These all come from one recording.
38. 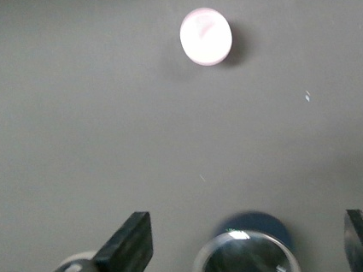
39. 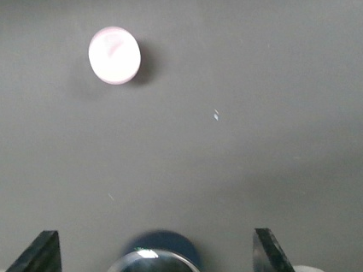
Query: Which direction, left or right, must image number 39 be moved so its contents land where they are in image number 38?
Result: right
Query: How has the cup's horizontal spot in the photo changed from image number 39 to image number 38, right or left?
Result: right
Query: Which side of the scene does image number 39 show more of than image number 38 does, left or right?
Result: right
